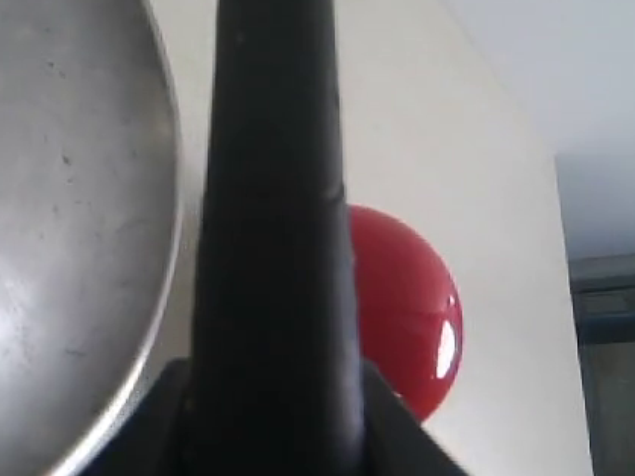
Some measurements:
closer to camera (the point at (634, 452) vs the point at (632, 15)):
The point at (632, 15).
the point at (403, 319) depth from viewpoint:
26cm.
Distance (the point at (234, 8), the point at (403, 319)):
17cm.
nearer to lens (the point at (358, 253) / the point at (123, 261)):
The point at (123, 261).
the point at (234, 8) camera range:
10cm.
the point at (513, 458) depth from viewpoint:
58cm.
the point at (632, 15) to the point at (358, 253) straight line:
48cm.
